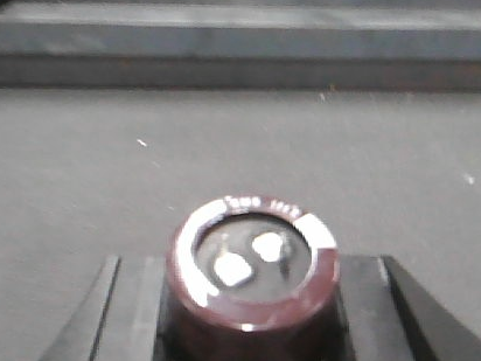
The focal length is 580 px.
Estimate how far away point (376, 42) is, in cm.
63.8
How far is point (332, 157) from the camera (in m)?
0.56
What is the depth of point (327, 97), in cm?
66.0
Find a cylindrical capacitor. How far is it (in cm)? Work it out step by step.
Position in the image: (252, 268)
Edges: (171, 318), (330, 318)
Size in pixels = 330 - 171 = 159 px
True size: about 2.9 cm
Distance from the camera = focal length * true size / size in pixels = 580 * 2.9 / 159 = 10.6 cm
